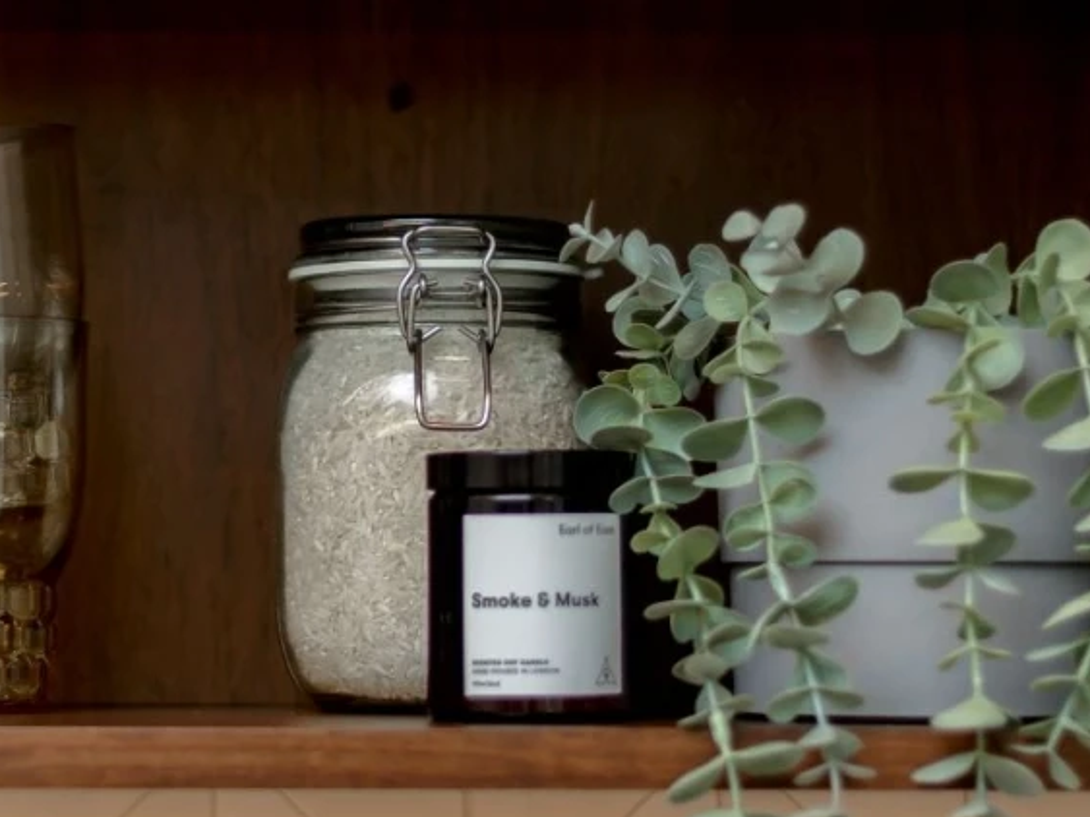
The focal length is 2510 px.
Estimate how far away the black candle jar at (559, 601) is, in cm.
93.6
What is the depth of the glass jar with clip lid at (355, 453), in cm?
100.7
